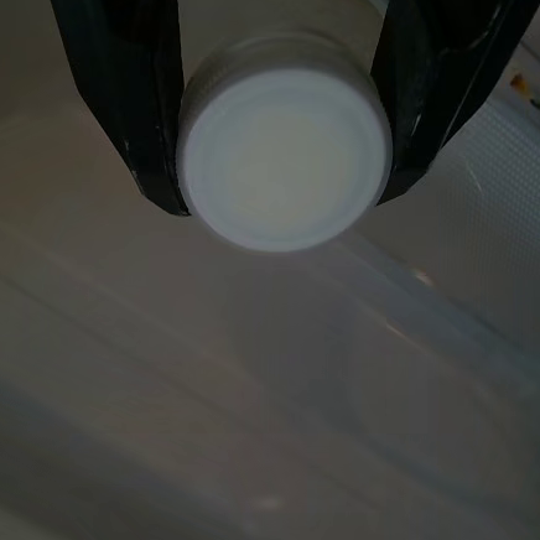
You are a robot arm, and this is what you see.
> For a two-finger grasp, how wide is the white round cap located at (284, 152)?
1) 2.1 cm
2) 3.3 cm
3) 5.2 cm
2) 3.3 cm
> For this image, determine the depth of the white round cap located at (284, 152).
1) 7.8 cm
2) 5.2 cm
1) 7.8 cm
